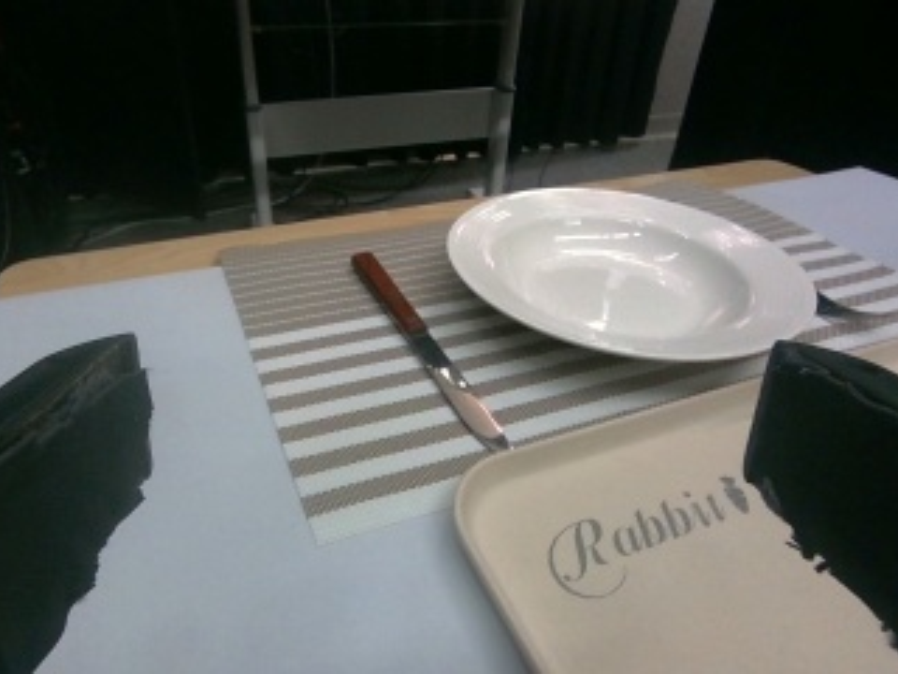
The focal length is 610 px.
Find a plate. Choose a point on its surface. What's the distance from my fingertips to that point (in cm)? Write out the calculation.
Where the fingertips would meet: at (442, 378), depth ≈ 11.4 cm
Plate: at (630, 268), depth ≈ 41.6 cm
Forward = object depth - fingertip depth = 41.6 - 11.4 = 30.2 cm
Right of the fingertips ≈ 15.4 cm
Down from the fingertips ≈ -5.5 cm
Distance = sqrt(forward^2 + right^2 + down^2) = sqrt(30.2^2 + 15.4^2 + (-5.5)^2) = 34.3 cm
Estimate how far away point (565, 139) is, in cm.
250.2
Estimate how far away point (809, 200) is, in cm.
54.3
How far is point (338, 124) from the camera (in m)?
1.771
